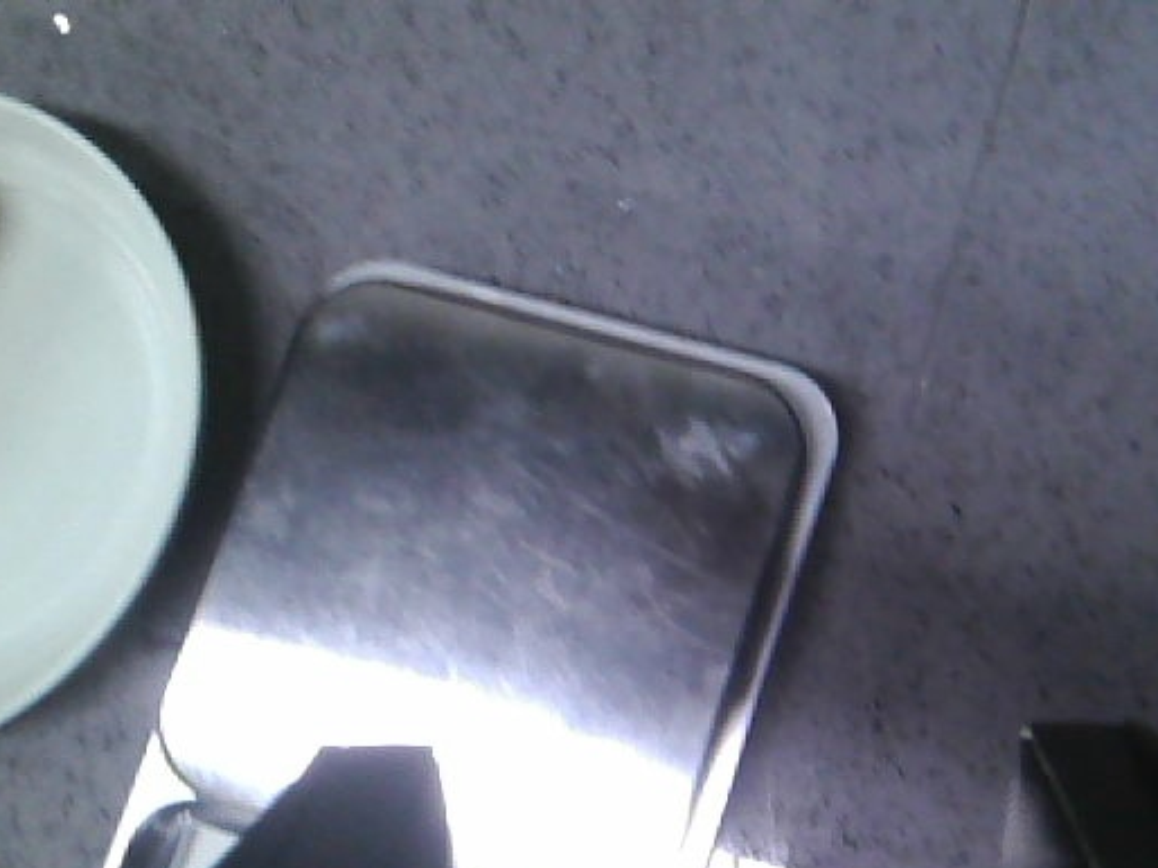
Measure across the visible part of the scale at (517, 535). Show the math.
Real span ≈ 13.9 cm
Edges: (205, 591), (735, 768)
Span in pixels = √((735 - 205)² + (768 - 591)²) = 559 px
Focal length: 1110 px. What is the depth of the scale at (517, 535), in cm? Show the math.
Depth = focal length × real span / span in pixels = 1110 × 13.9 / 559 = 27.6 cm
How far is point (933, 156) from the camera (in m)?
0.315
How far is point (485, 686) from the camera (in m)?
0.272
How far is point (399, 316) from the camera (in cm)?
28.4
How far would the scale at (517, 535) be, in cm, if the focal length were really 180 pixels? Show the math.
Depth = focal length × real span / span in pixels = 180 × 13.9 / 559 = 4.5 cm
